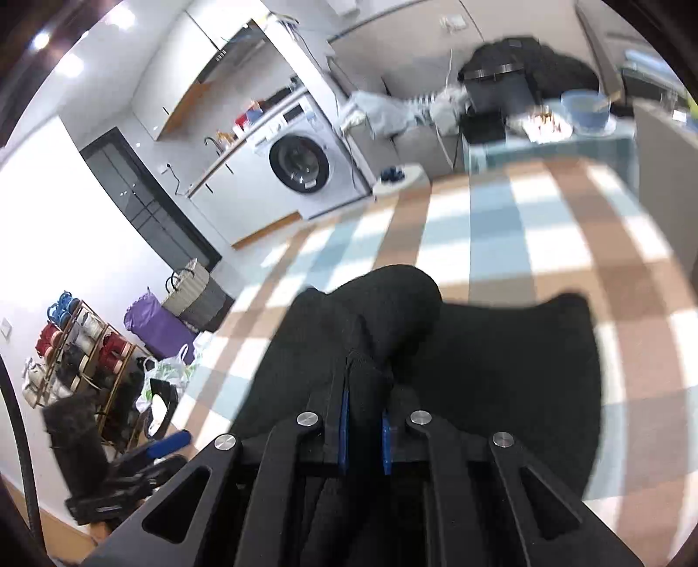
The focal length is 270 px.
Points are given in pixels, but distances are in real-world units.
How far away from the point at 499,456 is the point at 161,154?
352.7cm

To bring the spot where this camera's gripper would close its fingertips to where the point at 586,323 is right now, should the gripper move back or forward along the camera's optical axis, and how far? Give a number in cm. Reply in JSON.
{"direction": "forward", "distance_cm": 2.5}

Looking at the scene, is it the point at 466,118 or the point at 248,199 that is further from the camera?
the point at 248,199

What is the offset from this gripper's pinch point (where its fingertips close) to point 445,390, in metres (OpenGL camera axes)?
(0.062, -0.031, -0.055)

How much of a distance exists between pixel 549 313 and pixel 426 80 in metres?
2.113

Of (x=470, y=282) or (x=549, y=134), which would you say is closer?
(x=470, y=282)

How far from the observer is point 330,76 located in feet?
4.396

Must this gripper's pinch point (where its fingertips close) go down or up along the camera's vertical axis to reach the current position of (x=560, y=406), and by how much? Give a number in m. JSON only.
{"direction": "down", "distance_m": 0.037}

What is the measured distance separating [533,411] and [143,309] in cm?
172.8

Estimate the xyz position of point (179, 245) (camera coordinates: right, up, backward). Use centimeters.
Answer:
(-202.4, 60.0, -247.1)

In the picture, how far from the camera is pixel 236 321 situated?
0.472 meters

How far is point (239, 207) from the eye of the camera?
7.995 feet

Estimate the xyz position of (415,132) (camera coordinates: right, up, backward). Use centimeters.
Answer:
(29.8, 89.1, -121.4)

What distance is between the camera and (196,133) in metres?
2.286

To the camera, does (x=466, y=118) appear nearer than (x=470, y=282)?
No

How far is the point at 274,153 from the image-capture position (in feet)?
5.735

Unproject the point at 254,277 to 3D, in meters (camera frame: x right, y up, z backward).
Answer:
(-0.238, 0.050, -0.574)

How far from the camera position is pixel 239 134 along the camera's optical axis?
1.867 meters

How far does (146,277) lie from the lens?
1.480 metres

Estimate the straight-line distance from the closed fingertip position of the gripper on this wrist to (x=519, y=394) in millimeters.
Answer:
118

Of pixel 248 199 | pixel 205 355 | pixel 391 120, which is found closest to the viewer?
pixel 205 355

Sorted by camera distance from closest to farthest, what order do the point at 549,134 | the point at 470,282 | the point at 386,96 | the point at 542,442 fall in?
the point at 542,442 → the point at 470,282 → the point at 549,134 → the point at 386,96

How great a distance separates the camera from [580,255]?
0.199 m

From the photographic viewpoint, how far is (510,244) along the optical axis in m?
0.262

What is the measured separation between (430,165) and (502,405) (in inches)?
57.21

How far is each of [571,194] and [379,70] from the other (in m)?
2.070

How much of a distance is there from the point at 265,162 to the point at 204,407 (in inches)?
83.30
